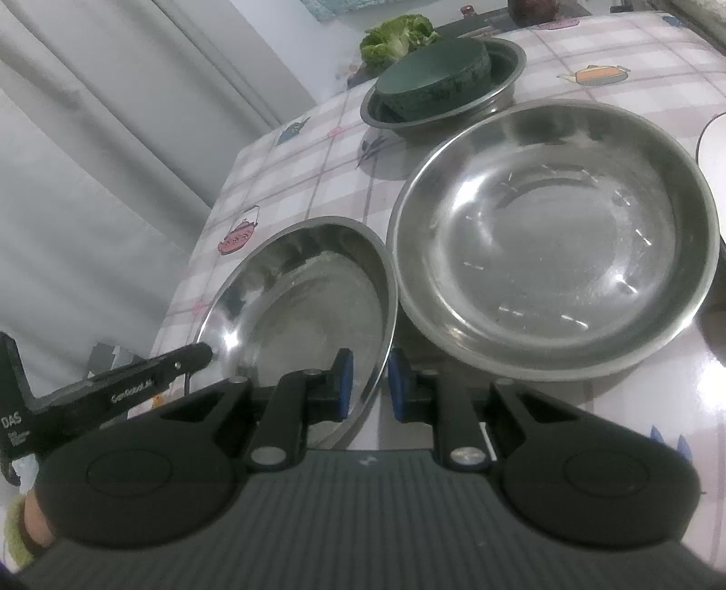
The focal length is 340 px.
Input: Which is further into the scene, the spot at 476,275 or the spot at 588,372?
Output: The spot at 476,275
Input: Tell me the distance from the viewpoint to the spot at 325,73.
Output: Approximately 1711 mm
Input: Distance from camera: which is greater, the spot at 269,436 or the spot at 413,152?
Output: The spot at 413,152
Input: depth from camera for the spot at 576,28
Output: Approximately 294 mm
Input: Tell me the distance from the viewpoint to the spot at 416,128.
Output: Approximately 259 mm
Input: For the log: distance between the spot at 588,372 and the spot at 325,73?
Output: Approximately 2042 mm
